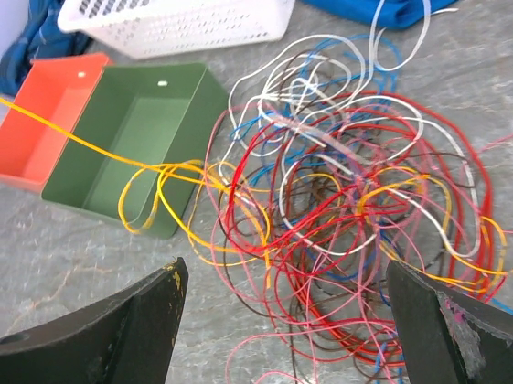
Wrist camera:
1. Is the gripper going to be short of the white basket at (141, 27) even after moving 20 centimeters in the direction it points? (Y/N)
Y
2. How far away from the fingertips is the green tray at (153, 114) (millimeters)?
Approx. 438 millimeters
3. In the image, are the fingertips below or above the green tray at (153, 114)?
Below
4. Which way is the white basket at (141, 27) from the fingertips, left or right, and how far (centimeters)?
18.8 centimeters left
